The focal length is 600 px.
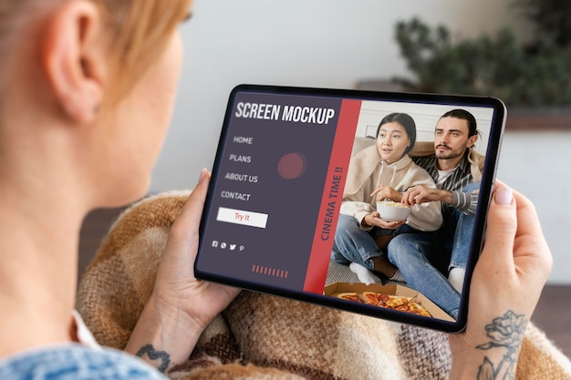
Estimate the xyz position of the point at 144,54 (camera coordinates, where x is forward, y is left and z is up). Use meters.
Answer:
(0.36, 0.09, 0.08)

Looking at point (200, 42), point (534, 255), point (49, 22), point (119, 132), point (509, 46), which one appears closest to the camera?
point (49, 22)

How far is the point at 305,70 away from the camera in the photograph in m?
2.56

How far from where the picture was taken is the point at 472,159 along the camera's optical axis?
629 mm

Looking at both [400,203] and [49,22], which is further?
[400,203]

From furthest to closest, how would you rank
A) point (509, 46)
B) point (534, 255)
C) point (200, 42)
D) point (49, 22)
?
point (200, 42), point (509, 46), point (534, 255), point (49, 22)

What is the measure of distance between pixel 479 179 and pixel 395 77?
1788 millimetres

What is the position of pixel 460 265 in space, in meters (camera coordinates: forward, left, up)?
(0.62, -0.18, -0.08)

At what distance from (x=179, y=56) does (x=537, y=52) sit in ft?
7.33

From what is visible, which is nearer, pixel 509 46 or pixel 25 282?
pixel 25 282

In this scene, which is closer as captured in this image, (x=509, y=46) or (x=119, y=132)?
(x=119, y=132)

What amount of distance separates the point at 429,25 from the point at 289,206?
6.03ft

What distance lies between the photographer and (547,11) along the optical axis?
2264 millimetres

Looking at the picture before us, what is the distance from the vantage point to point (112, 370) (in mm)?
332

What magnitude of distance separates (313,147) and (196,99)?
1970mm

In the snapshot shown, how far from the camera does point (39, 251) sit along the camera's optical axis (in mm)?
367

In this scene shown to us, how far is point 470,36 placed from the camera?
8.18 feet

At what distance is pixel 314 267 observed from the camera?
26.5 inches

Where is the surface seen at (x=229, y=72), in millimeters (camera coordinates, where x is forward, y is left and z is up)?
(2564, 240, 504)

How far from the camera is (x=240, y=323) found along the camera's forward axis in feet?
2.47

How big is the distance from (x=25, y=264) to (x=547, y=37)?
2367mm

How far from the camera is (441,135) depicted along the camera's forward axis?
647 millimetres

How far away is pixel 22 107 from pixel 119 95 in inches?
2.3
